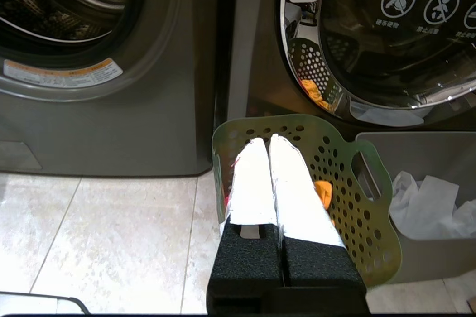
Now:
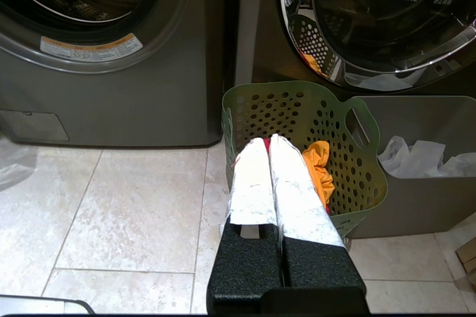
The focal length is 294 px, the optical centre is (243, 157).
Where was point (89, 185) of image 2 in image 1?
[63, 221]
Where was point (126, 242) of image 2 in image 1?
[102, 293]
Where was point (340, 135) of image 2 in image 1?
[345, 179]
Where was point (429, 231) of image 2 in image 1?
[438, 277]
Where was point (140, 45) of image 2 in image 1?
[119, 71]
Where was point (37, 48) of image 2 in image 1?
[0, 72]
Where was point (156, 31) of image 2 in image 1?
[137, 57]
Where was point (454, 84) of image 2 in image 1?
[471, 119]
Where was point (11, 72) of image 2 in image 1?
out of view
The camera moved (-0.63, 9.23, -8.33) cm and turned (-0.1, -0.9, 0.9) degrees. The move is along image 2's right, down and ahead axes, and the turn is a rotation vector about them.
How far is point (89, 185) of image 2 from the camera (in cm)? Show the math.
In image 1: (63, 221)
Lens distortion: small
Corrected for the turn = (63, 221) rotated by (0.1, 0.9, -0.9) degrees = (70, 223)
Shift in y = 223 - 185 = 38 px
Pixels from centre = 223 - 157 = 66 px
Depth = (focal length * move down - pixels from centre * move ahead) / shift = (294 * 9.23 - 66 * (-8.33)) / 38 = (2713.62 - (-549.78)) / 38 = 3263.4 / 38 = 85.9 cm
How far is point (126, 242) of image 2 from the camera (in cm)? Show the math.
In image 1: (102, 293)
Lens distortion: small
Corrected for the turn = (102, 293) rotated by (0.1, 0.9, -0.9) degrees = (110, 294)
Shift in y = 294 - 242 = 52 px
Pixels from centre = 294 - 157 = 137 px
Depth = (focal length * move down - pixels from centre * move ahead) / shift = (294 * 9.23 - 137 * (-8.33)) / 52 = (2713.62 - (-1141.21)) / 52 = 3854.83 / 52 = 74.1 cm
